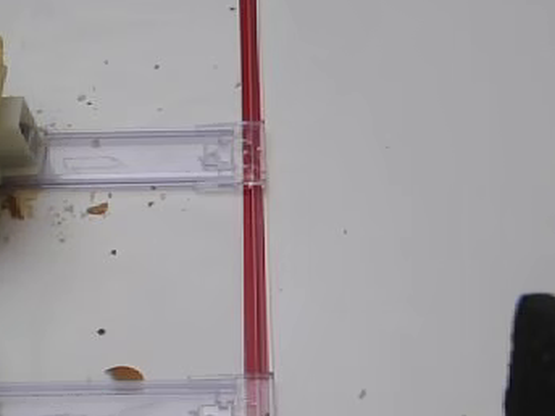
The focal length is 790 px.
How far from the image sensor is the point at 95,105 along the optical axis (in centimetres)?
42.3

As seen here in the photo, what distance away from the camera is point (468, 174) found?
1.327 feet

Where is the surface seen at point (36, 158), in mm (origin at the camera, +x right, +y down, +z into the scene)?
(-120, -24, 386)

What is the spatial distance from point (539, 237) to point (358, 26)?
159 mm

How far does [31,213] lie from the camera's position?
386mm

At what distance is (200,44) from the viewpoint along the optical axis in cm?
44.8

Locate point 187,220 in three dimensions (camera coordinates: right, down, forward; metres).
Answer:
(-0.044, 0.006, 0.386)

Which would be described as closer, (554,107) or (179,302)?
(179,302)

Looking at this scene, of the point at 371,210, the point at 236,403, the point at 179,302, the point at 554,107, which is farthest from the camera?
the point at 554,107

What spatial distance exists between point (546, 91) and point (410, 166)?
0.306ft

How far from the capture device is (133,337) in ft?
1.16

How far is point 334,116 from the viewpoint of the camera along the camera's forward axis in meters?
0.42

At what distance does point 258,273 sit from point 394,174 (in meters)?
0.09

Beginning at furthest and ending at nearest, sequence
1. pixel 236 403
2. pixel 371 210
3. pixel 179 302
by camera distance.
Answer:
pixel 371 210, pixel 179 302, pixel 236 403

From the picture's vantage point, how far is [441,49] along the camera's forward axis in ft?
1.47

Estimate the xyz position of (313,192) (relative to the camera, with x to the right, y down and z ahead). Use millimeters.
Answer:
(18, -8, 397)

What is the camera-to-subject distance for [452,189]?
15.73 inches

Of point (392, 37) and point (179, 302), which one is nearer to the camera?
point (179, 302)

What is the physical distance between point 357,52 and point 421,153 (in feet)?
0.25

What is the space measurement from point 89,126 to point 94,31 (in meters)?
0.07

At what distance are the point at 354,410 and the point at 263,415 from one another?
0.04m

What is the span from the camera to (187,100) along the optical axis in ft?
1.40

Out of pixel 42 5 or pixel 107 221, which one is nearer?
pixel 107 221
